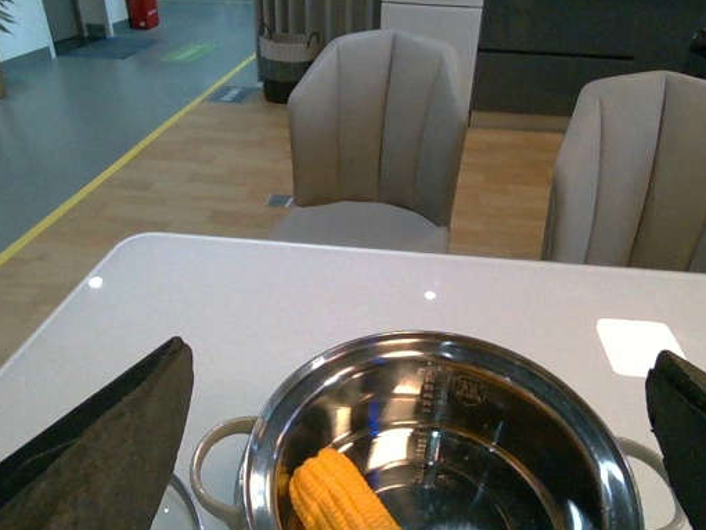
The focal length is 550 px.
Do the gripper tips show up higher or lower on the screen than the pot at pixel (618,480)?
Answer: Higher
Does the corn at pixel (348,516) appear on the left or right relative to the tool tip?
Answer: Left
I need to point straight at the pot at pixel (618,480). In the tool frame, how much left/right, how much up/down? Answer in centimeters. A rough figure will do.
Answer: 15 cm to the right, 23 cm down
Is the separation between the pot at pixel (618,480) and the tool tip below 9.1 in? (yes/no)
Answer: No
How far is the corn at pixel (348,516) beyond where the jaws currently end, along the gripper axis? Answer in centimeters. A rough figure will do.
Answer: 13 cm
